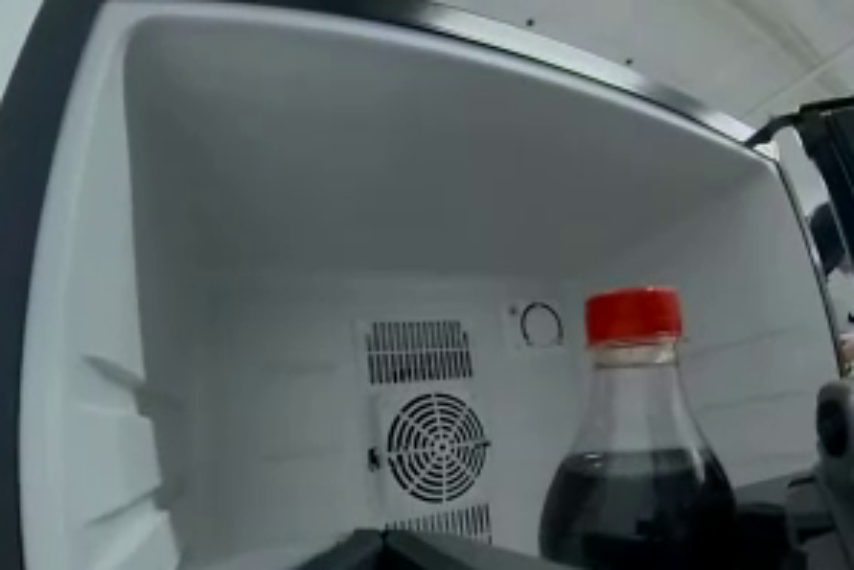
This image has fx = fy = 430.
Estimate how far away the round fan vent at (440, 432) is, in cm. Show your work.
Real size ≈ 8.0 cm
Edge pixels: (420, 496), (453, 394)
Size in pixels = sqrt((453 - 420)^2 + (496 - 394)^2) = 107 px
Distance = focal length * real size / size in pixels = 430 * 8.0 / 107 = 32.1 cm
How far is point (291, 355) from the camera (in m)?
0.30
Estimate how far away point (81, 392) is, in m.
0.09
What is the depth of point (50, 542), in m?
0.07
